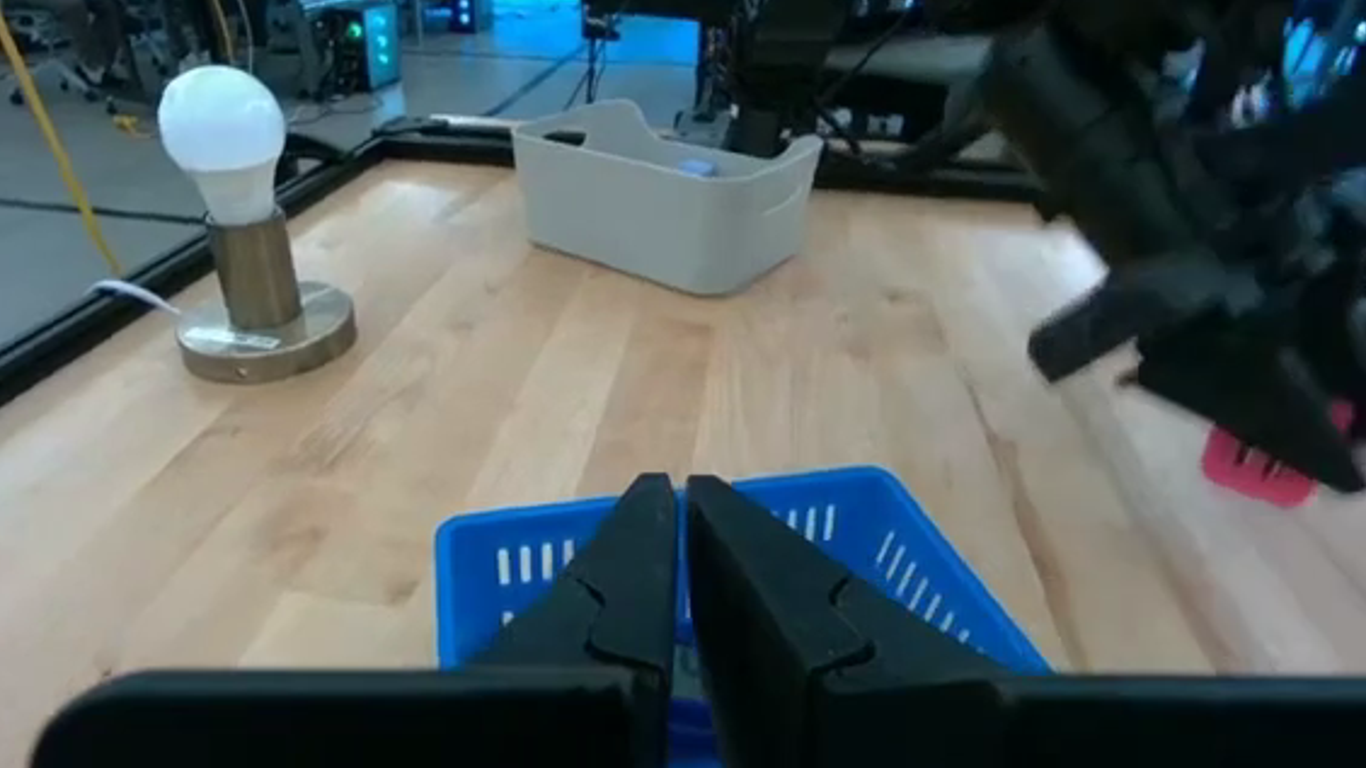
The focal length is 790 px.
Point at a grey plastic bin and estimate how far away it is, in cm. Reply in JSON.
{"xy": [689, 231], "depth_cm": 49.9}
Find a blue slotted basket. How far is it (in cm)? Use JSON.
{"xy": [507, 548], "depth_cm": 24.4}
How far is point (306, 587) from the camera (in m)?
0.297
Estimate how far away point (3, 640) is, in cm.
27.3
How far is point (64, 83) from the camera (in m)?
4.659
